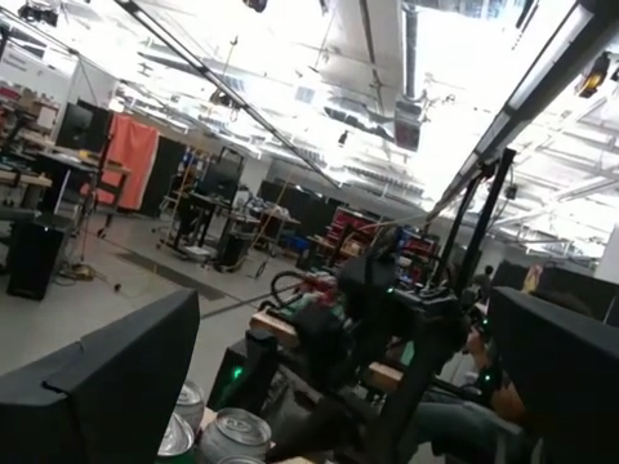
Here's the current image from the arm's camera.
[request] hey which is further back, pixel (61, 275) or pixel (169, 183)
[reply] pixel (169, 183)
[request] Of pixel (316, 154) and pixel (45, 275), is the latter farther from the camera? (Y/N)
[reply] N
[request] Pixel (65, 282) and pixel (370, 415): which of them is farther from the lens?
[reply] pixel (65, 282)
